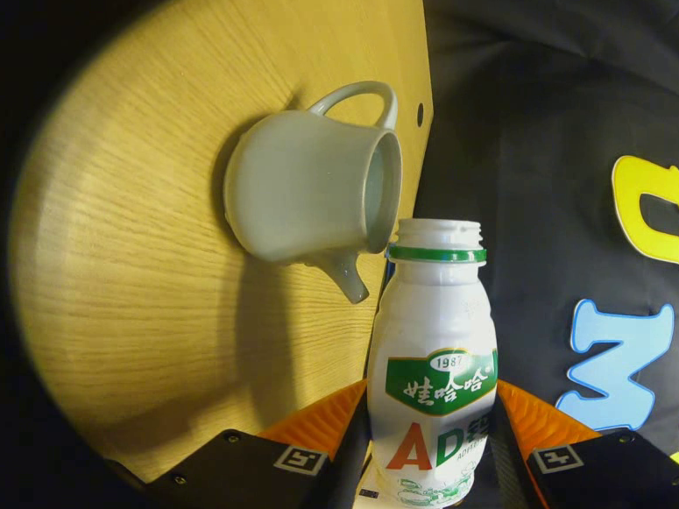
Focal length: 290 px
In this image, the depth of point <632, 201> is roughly 12.3 in.
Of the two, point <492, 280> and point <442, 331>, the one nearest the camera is point <442, 331>.
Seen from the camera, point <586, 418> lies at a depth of 10.9 in.
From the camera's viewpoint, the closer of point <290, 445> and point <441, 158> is point <290, 445>.
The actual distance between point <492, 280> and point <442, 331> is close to 16.0 in.
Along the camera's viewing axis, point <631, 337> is 10.7 in out.
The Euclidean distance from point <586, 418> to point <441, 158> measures 26.5 in.
